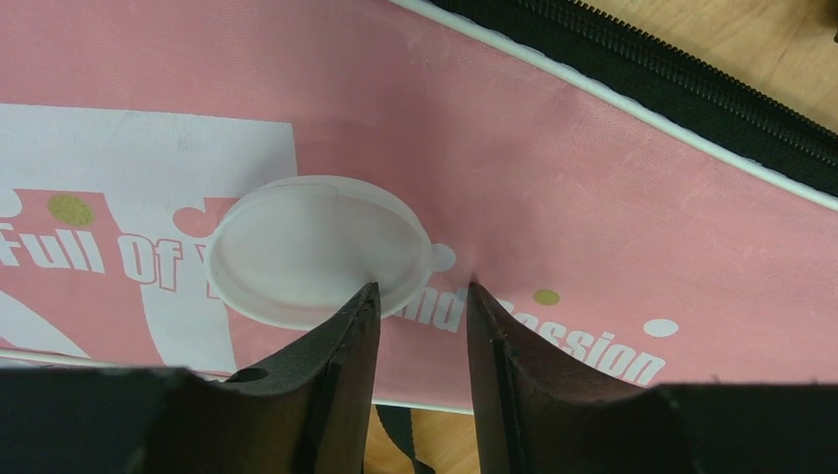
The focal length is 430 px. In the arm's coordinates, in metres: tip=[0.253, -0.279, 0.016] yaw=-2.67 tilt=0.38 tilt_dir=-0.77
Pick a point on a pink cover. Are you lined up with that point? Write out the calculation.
Pink cover: at (577, 207)
Spot straight below the gripper: (422, 290)
Offset right in the image ≈ 0.044 m
Offset up in the image ≈ 0.039 m
Image right, in the arm's axes = (cos(yaw), sin(yaw)) = (cos(-2.67), sin(-2.67)) = (-0.891, -0.454)
Image up, in the arm's axes = (-sin(yaw), cos(yaw)) = (0.454, -0.891)
Move = offset right · image right + offset up · image up = 0.044 · (-0.891, -0.454) + 0.039 · (0.454, -0.891) = (-0.021, -0.055) m
Goal = tip + move = (0.253, -0.279) + (-0.021, -0.055) = (0.232, -0.334) m
Length of the move = √((-0.021)² + (-0.055)²) = 0.059 m
Lined up (within 0.02 m)? 0.059 ≥ 0.02, so no
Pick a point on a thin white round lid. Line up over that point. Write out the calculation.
Thin white round lid: at (318, 236)
Spot straight below the gripper: (422, 290)
Offset right in the image ≈ -0.030 m
Offset up in the image ≈ 0.028 m
Image right, in the arm's axes = (cos(yaw), sin(yaw)) = (cos(-2.67), sin(-2.67)) = (-0.891, -0.454)
Image up, in the arm's axes = (-sin(yaw), cos(yaw)) = (0.454, -0.891)
Move = offset right · image right + offset up · image up = -0.030 · (-0.891, -0.454) + 0.028 · (0.454, -0.891) = (0.039, -0.011) m
Goal = tip + move = (0.253, -0.279) + (0.039, -0.011) = (0.292, -0.290) m
Length of the move = √(0.039² + (-0.011)²) = 0.041 m
Lined up already (within 0.02 m)? 0.041 ≥ 0.02, so no
